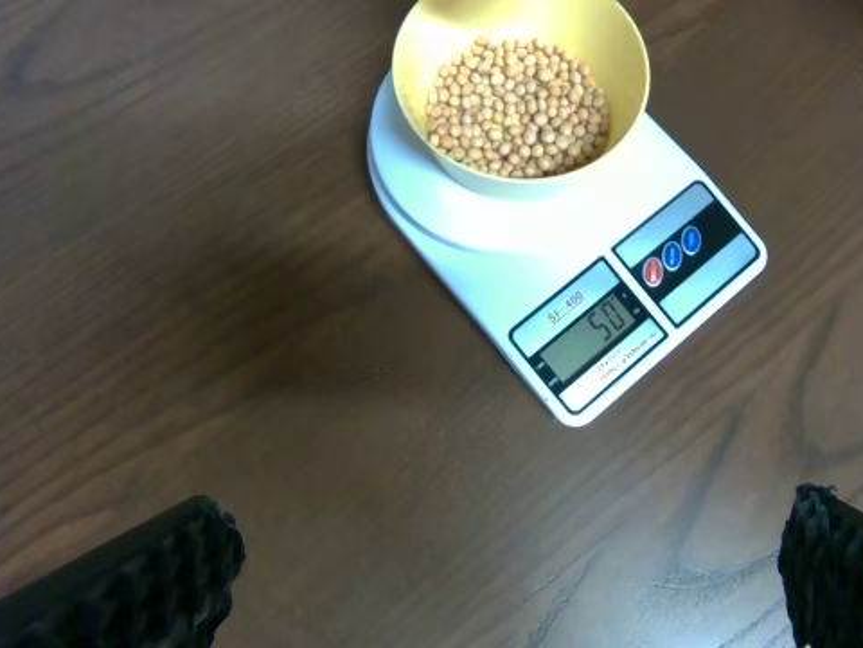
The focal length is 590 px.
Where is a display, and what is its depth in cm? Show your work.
Pixel: (599, 330)
Edge pixels: (552, 368), (624, 308)
Size in pixels = √((624 − 552)² + (368 − 308)²) = 94 px
Physical size ≈ 5.0 cm
Depth = focal length × physical size ÷ size in pixels = 590 × 5.0 ÷ 94 = 31.4 cm
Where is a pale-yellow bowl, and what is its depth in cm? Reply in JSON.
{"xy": [594, 45], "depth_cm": 30.0}
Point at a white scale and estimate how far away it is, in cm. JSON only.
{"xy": [590, 270], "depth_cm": 30.9}
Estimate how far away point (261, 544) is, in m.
0.289
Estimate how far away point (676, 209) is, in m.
0.321
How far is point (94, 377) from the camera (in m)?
0.306
